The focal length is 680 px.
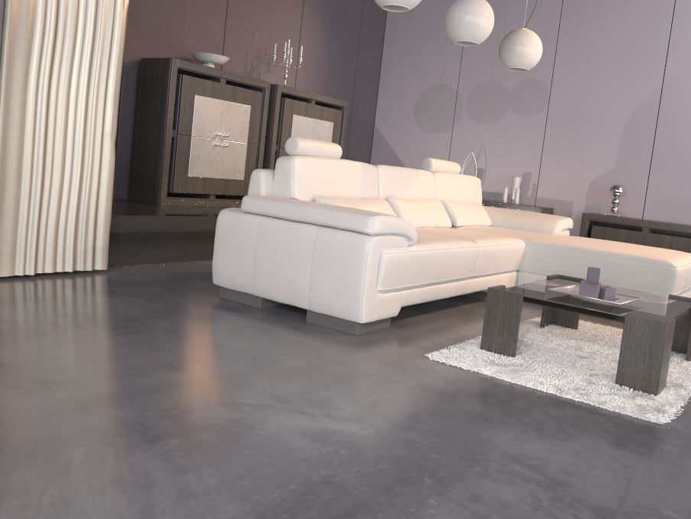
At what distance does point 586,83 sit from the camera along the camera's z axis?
6.41 meters

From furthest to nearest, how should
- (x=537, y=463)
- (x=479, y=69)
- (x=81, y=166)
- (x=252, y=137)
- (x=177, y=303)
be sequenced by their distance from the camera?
(x=479, y=69) > (x=252, y=137) > (x=81, y=166) > (x=177, y=303) > (x=537, y=463)

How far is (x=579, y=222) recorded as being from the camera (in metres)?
6.51

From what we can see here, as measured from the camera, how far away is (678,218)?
19.8 ft

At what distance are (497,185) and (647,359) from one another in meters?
4.59

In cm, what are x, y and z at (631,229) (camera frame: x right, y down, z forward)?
(256, -27, 610)

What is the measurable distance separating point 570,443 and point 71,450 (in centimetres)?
135

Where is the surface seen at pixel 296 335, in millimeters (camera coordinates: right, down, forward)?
(-207, 317, 2846)

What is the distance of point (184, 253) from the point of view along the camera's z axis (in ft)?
14.4

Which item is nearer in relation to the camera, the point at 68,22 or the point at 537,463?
the point at 537,463

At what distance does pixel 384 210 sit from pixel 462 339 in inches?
40.6

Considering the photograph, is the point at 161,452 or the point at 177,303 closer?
the point at 161,452

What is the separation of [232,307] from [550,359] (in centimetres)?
146

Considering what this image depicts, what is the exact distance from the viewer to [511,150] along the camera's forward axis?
22.5ft

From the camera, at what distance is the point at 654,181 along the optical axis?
20.1ft

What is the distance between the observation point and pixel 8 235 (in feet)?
10.6

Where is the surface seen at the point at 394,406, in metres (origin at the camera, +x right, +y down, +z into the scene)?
(0.15, 0.45, 2.12)

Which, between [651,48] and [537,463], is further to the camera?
[651,48]

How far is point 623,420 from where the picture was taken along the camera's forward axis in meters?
2.24

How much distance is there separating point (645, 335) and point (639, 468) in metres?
0.80

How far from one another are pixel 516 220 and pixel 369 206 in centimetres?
170

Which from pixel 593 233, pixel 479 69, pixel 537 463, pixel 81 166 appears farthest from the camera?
pixel 479 69

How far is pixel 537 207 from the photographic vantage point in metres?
6.32
